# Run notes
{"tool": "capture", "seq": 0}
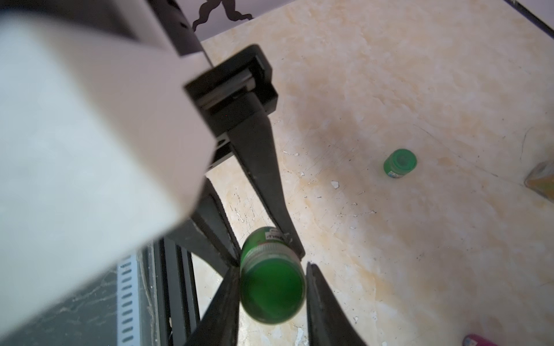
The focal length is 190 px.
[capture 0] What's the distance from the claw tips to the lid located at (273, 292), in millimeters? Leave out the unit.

6

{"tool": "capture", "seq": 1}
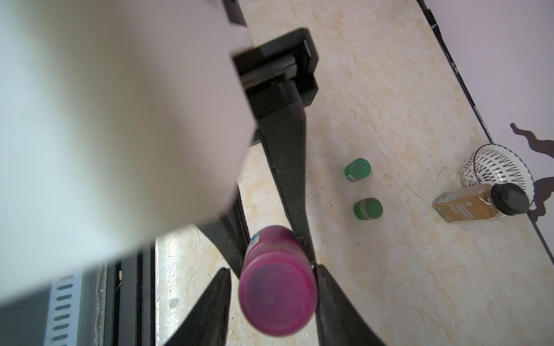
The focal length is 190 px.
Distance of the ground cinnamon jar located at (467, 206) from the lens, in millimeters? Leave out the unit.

317

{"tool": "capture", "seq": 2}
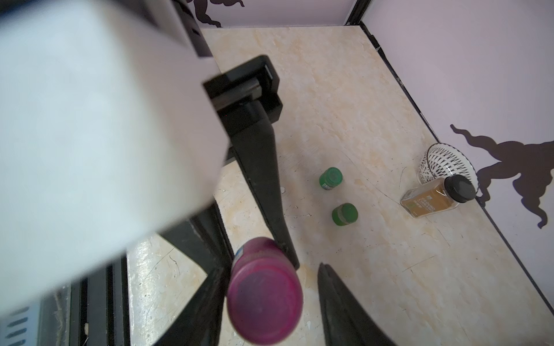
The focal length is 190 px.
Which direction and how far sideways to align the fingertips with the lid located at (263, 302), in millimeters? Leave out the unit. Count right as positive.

-3

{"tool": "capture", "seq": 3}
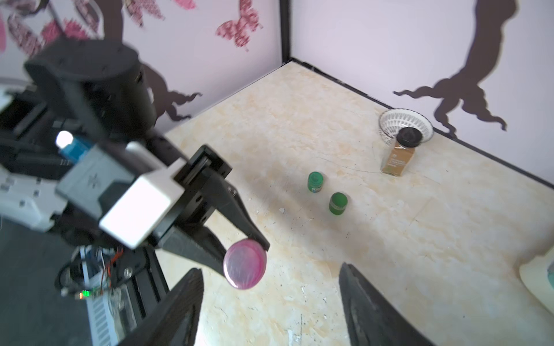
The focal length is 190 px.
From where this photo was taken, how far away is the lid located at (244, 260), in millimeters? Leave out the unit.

151

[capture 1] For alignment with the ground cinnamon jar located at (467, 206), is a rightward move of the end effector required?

yes

